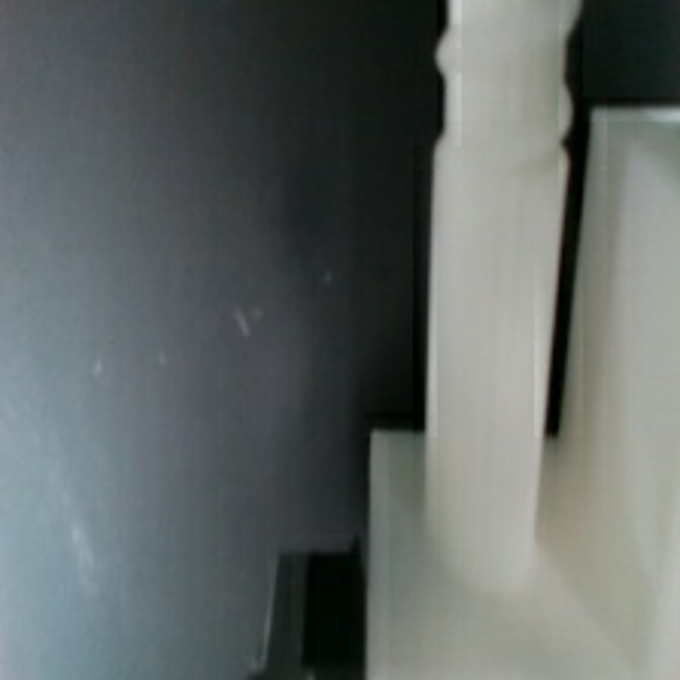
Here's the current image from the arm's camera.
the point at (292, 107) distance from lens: 7.4 cm
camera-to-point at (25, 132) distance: 7.8 cm
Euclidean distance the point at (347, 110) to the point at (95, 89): 4.0 cm
